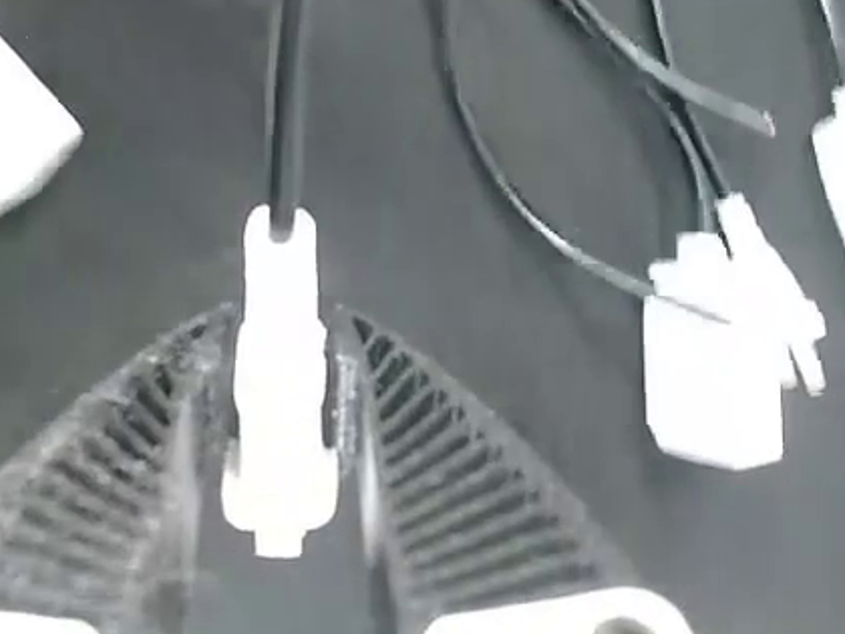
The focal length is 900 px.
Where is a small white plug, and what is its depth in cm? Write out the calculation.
Position in the image: (779, 306)
Edges: (724, 198), (822, 390)
Size in the image = sqrt((822 - 724)^2 + (390 - 198)^2) = 216 px
Actual size: about 6.1 cm
Distance = focal length * actual size / size in the image = 900 * 6.1 / 216 = 25.4 cm
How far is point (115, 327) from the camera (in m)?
0.236
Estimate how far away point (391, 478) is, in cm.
9.8
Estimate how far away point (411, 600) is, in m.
0.083
